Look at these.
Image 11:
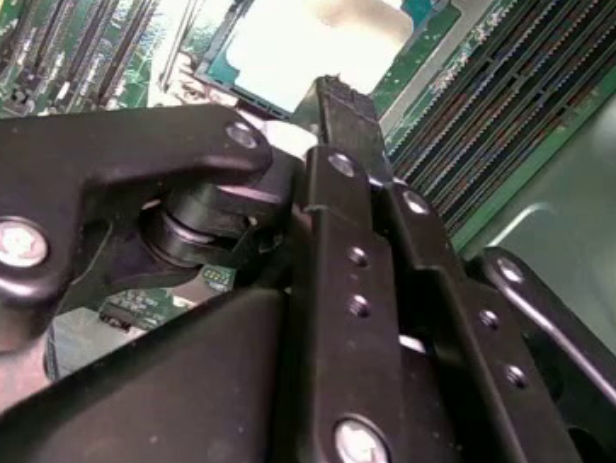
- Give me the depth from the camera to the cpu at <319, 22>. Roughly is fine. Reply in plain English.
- Maybe 0.18 m.
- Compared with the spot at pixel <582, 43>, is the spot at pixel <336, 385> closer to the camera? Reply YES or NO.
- YES
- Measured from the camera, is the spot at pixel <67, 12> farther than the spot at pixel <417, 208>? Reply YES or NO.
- YES
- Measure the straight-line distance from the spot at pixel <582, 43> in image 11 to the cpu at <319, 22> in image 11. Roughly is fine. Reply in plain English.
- 0.08 m or so.
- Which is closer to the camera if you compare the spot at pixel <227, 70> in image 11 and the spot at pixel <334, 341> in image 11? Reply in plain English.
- The spot at pixel <334, 341> in image 11 sits closer.
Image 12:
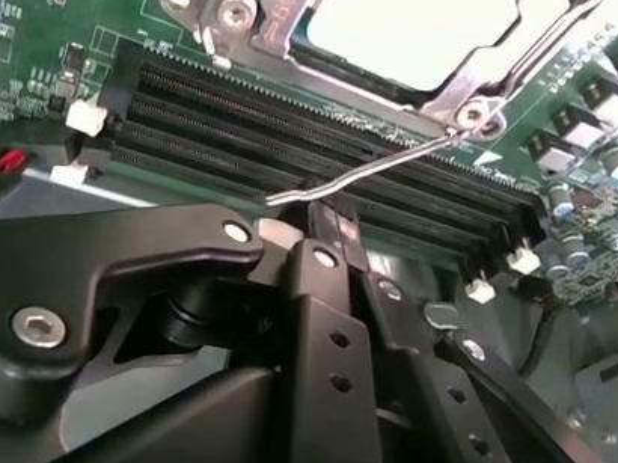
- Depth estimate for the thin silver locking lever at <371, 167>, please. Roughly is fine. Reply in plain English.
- It's about 0.17 m away.
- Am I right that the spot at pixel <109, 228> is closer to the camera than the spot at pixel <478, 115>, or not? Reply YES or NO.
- YES
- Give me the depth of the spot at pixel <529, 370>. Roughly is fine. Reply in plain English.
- The camera is 0.22 m from the spot at pixel <529, 370>.
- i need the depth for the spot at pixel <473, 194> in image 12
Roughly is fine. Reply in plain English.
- Close to 0.19 m.
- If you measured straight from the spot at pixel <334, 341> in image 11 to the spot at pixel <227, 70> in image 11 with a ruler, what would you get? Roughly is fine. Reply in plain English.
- Just about 0.13 m.
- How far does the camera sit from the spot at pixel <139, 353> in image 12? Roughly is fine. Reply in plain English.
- About 0.10 m from the camera.
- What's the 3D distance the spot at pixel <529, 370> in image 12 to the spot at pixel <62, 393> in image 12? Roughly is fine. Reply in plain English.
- I get 0.18 m.
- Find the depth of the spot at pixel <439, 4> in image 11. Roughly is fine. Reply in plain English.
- Roughly 0.18 m from the viewpoint.
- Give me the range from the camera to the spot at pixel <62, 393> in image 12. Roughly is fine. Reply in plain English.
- 0.07 m.
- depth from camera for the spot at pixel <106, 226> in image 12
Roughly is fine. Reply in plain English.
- Maybe 0.09 m.
